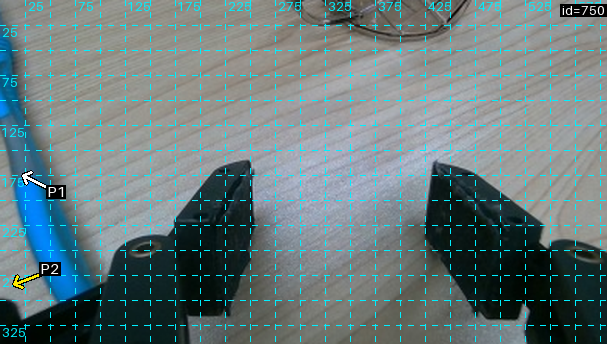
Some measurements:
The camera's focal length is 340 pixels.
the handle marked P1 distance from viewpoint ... 105 millimeters.
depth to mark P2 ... 99 millimeters.
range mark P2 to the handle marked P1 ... 33 millimeters.
